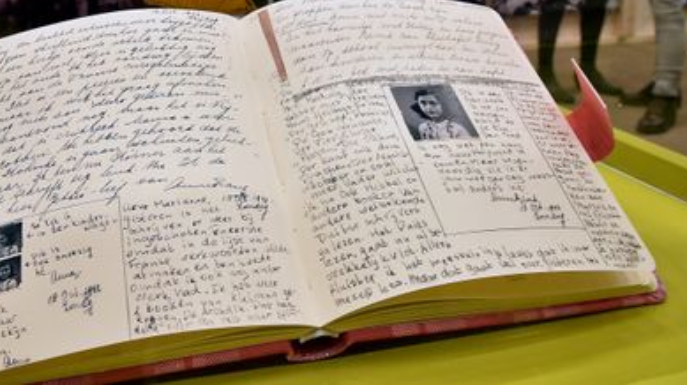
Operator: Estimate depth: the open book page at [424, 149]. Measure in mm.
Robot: About 571 millimeters.
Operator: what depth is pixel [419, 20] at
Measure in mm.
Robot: About 633 millimeters.
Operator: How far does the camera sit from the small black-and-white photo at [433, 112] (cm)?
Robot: About 58.7 centimeters.
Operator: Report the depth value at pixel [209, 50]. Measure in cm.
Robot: About 61.4 centimeters.
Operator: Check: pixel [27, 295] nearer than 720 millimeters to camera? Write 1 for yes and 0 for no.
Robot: 1
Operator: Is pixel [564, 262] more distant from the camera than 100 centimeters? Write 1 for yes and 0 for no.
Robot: 0
